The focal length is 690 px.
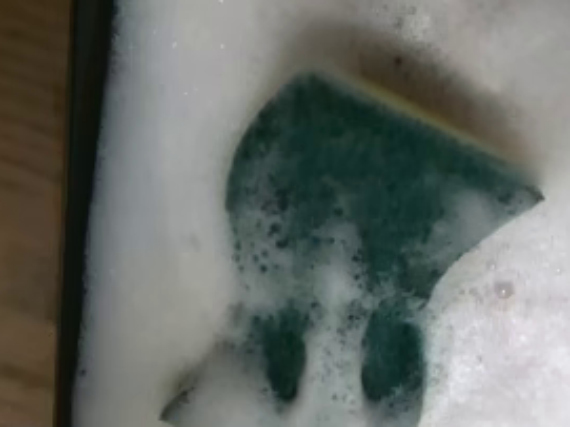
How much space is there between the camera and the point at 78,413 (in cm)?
22.5

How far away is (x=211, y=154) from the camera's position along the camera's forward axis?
7.28 inches

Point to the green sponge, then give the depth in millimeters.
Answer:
(356, 270), 186 millimeters

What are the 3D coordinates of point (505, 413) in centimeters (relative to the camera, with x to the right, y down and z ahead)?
(6.5, 5.9, 19.6)

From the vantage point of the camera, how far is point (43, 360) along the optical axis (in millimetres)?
250

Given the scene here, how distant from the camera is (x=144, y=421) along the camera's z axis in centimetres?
22.2

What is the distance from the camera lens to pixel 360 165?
6.95 inches

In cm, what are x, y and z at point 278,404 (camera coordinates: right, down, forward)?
(-0.2, 5.8, 20.7)

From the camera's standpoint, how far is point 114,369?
8.43 inches

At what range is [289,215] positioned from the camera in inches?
7.26

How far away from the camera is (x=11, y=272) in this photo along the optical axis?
238 millimetres

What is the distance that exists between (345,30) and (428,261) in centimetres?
6.4

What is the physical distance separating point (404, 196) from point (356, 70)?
35mm

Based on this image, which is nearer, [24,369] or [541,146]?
[541,146]

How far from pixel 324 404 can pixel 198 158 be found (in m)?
0.082

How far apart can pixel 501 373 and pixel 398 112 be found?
0.080 metres

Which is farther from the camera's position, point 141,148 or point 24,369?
point 24,369
